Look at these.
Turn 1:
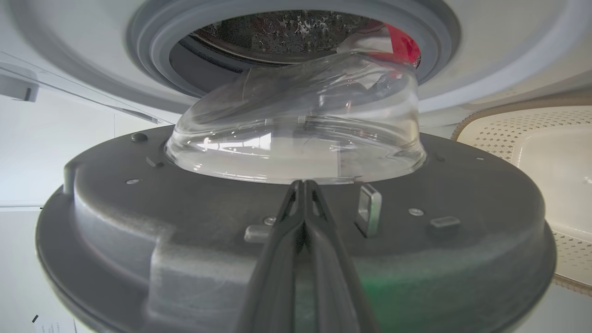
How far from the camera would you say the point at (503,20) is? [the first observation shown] 143 millimeters
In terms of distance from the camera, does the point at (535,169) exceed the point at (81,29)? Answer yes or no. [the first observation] Yes
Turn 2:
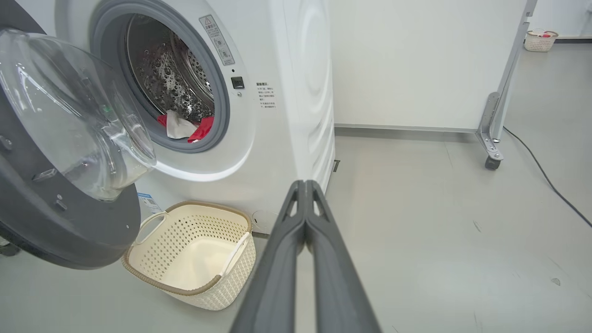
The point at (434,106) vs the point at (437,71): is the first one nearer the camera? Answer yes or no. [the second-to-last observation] No
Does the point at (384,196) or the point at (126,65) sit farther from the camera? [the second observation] The point at (384,196)
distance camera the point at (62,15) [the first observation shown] 158 millimeters
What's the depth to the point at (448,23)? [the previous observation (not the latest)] 159 millimeters
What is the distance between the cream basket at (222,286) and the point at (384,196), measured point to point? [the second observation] 584 millimeters
